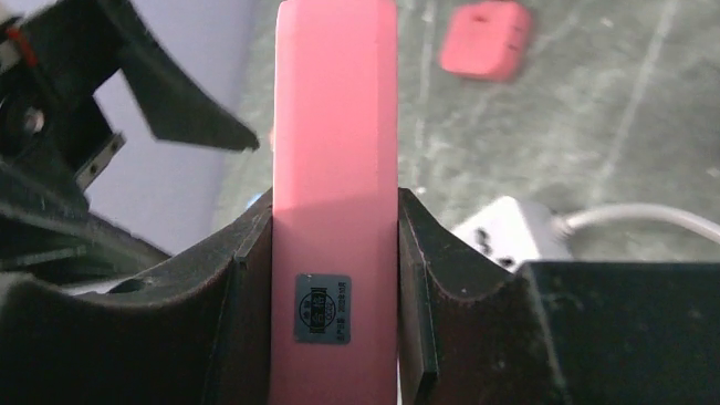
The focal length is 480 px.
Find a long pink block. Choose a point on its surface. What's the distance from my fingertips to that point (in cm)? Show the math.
Where the fingertips would meet: at (343, 197), depth ≈ 14.9 cm
Long pink block: at (332, 369), depth ≈ 10.9 cm
Ahead = object depth − fingertip depth = 10.9 − 14.9 = -4.0 cm
Right of the fingertips ≈ -0.1 cm
Down from the fingertips ≈ 3.4 cm
Straight-line distance = √(ahead² + right² + down²) = √((-4.0)² + (-0.1)² + 3.4²) = 5.3 cm
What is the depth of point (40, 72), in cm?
23.8
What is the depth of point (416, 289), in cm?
8.5
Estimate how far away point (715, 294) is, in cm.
3.3
